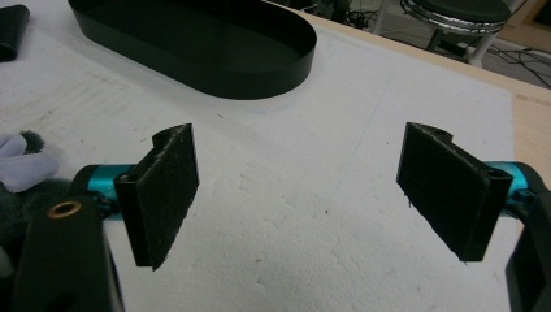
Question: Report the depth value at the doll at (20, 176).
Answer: 0.139 m

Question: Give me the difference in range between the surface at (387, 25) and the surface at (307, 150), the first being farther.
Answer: 1.692 m

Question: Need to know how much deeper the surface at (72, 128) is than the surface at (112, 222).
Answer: 0.049 m

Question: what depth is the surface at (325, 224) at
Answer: 0.184 m

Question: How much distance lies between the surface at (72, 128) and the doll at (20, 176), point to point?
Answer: 0.095 m

